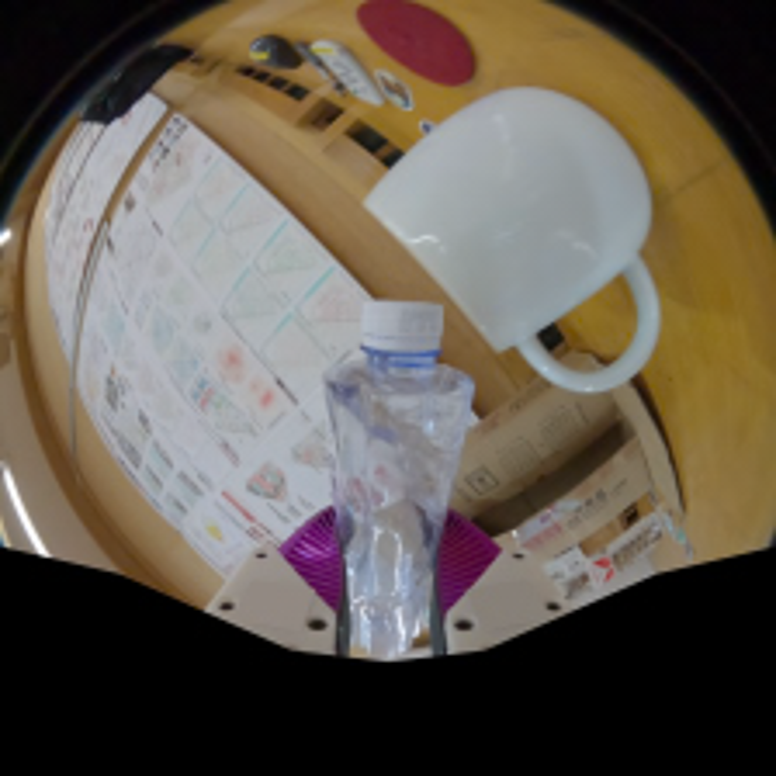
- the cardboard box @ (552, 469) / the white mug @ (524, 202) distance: 0.378 m
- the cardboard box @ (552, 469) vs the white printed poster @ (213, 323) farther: The white printed poster
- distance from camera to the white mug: 0.070 m
